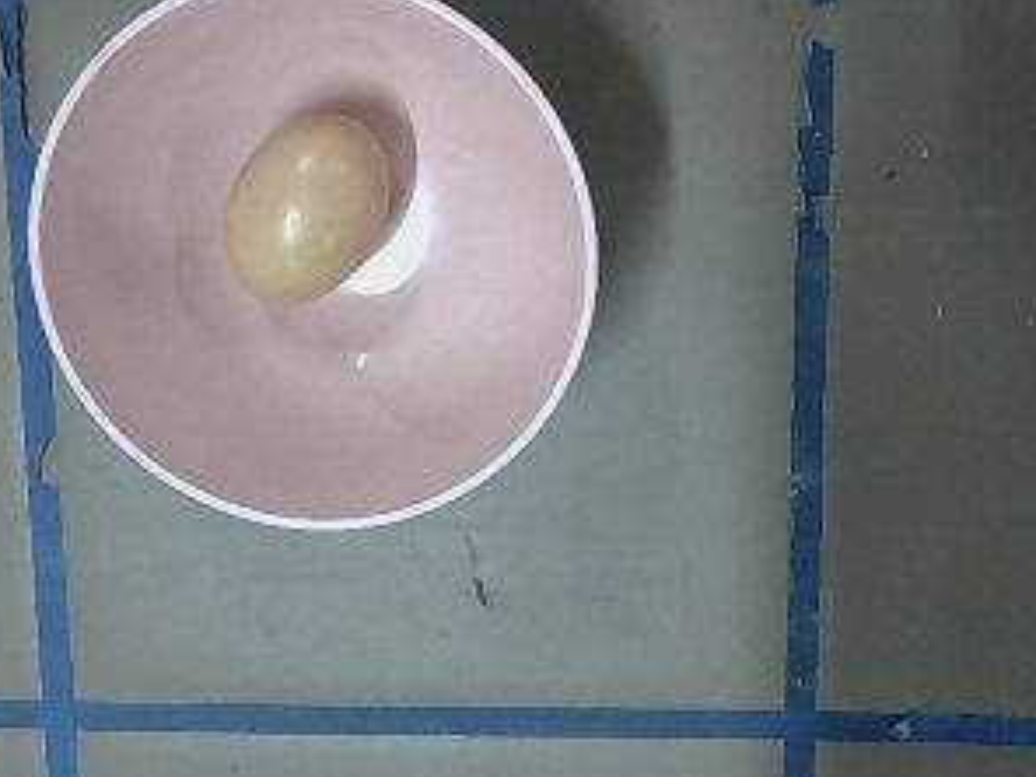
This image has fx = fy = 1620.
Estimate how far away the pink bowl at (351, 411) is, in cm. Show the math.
Real size ≈ 15.1 cm
Edges: (33, 248), (593, 248)
Size in the image = 593 − 33 = 560 px
Depth = focal length × real size ÷ size in the image = 1620 × 15.1 ÷ 560 = 43.7 cm
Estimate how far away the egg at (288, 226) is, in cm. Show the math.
Real size ≈ 5.5 cm
Edges: (239, 276), (375, 140)
Size in the image = √((375 − 239)² + (276 − 140)²) = 192 px
Depth = focal length × real size ÷ size in the image = 1620 × 5.5 ÷ 192 = 46.4 cm
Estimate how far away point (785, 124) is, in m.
0.483
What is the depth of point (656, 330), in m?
0.497
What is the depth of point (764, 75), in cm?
48.0
